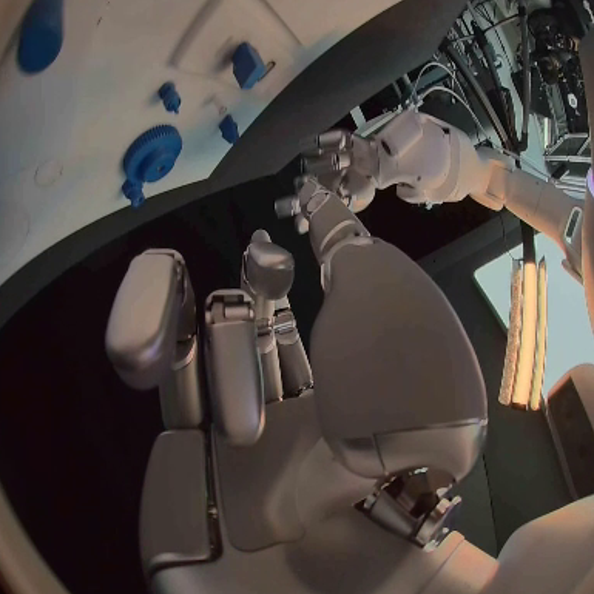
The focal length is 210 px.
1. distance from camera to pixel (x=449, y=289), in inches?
80.4 in
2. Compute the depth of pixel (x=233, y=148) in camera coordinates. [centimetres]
30.3 cm
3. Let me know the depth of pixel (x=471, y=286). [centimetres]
182.1 cm
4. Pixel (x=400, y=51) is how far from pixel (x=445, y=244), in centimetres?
322.1 cm
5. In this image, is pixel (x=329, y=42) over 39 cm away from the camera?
no
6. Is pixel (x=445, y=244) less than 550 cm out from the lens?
yes
